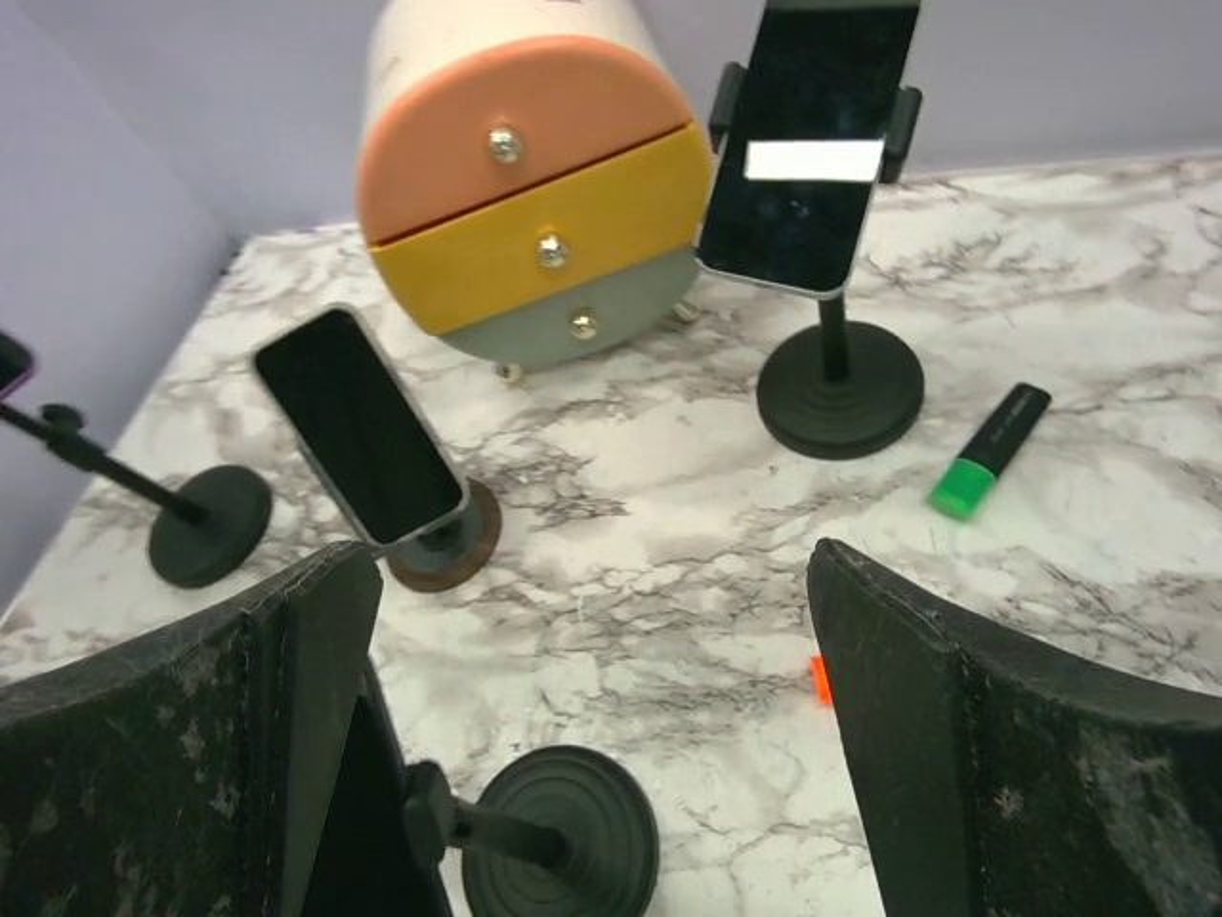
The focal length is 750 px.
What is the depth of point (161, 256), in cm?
83.2
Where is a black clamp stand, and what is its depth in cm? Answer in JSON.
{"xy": [210, 526], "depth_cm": 61.2}
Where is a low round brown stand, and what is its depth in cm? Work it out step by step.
Pixel: (443, 558)
Edges: (404, 585), (497, 506)
Apparent size = sqrt((497 - 404)**2 + (585 - 506)**2) = 122 px
Physical size ~ 8.7 cm
Distance = focal length * physical size / apparent size = 750 * 8.7 / 122 = 53.5 cm
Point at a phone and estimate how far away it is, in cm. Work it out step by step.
Pixel: (367, 440)
Edges: (295, 329), (426, 531)
Apparent size = sqrt((426 - 295)**2 + (531 - 329)**2) = 241 px
Physical size ~ 14.8 cm
Distance = focal length * physical size / apparent size = 750 * 14.8 / 241 = 46.1 cm
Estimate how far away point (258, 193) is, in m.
0.838
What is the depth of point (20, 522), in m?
0.706
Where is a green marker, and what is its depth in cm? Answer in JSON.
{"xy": [969, 478], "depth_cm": 45.0}
